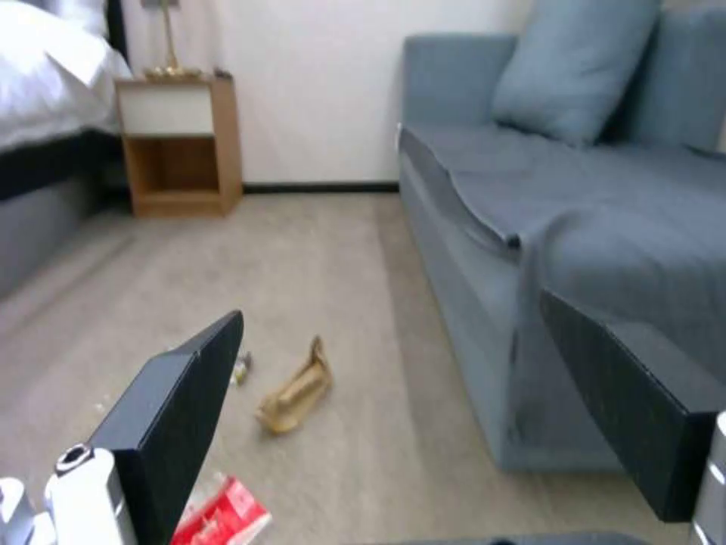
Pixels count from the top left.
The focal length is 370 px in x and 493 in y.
Okay, how far behind the point at x=671, y=120 does the point at x=73, y=38 sit?
A. 0.13 metres B. 0.05 metres C. 0.22 metres D. 0.08 metres
Answer:
C
Estimate depth: the point at x=342, y=141.
A. 10.69 metres B. 3.38 metres C. 1.90 metres D. 6.01 metres
Answer:
C
Tell me if the point at x=596, y=92 is farther away than the point at x=628, y=212.
A. Yes B. No
Answer:
A
Which is closer to where the photo was taken from, the point at x=231, y=238 or the point at x=230, y=150?
A. the point at x=231, y=238 B. the point at x=230, y=150
Answer:
A
Please determine how far apart the point at x=230, y=150 and the point at x=73, y=38 are.
A. 2.14 metres B. 3.93 metres C. 1.16 metres D. 0.63 metres
Answer:
D
Next, the distance between the point at x=596, y=92 and the point at x=671, y=120.
A. 0.28 metres B. 0.14 metres C. 0.20 metres D. 0.39 metres
Answer:
C
Estimate the distance that separates the point at x=342, y=141 and the point at x=628, y=212.
A. 3.24 metres B. 1.50 metres C. 2.21 metres D. 1.02 metres
Answer:
B
